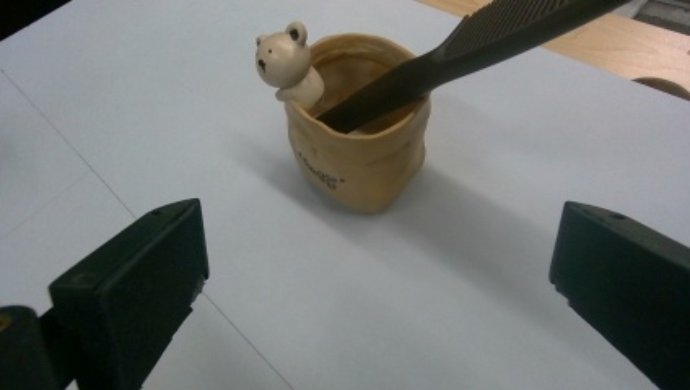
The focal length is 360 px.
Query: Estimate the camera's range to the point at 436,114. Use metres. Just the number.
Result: 0.258
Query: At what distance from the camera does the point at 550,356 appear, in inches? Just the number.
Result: 6.8
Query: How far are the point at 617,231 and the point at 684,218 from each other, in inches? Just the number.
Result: 7.3
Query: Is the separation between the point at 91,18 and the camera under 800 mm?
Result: yes
